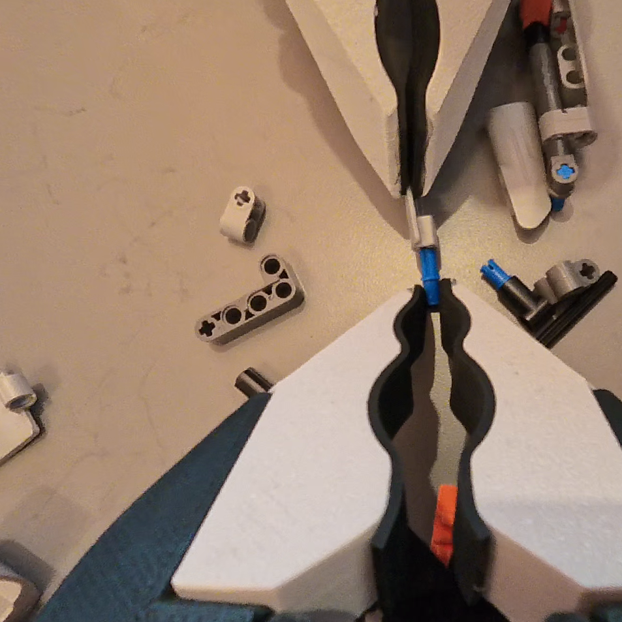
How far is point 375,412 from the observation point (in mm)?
90

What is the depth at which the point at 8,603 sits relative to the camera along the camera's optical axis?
16.4 cm

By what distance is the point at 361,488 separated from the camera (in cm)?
7.5

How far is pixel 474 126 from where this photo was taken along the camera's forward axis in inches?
6.20

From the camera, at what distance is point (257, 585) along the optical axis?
0.213 feet

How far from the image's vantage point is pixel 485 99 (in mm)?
158

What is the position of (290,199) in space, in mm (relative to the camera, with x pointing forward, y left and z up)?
(170, 4, 33)

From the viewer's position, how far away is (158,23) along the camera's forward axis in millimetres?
197

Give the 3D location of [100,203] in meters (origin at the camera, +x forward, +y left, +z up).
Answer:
(0.188, 0.061, 0.032)

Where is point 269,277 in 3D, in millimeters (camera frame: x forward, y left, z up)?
(158, 9, 9)

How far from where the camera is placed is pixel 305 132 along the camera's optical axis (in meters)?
0.17

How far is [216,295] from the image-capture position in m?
0.17
